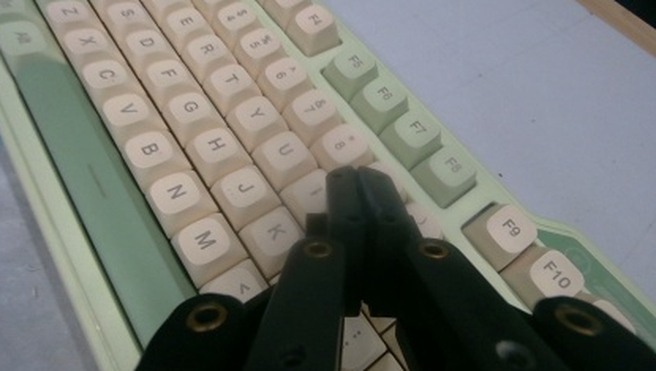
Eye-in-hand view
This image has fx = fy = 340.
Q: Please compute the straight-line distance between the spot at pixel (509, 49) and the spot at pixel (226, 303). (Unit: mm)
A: Roughly 247 mm in a straight line.
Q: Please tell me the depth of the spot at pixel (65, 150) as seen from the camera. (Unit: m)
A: 0.109 m, roughly.
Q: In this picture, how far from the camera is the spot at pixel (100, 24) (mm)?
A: Depth: 138 mm.
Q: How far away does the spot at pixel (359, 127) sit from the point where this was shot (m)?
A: Looks like 0.133 m.
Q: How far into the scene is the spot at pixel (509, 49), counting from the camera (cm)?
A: Roughly 23.0 cm from the viewpoint.
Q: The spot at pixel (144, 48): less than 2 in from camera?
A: no
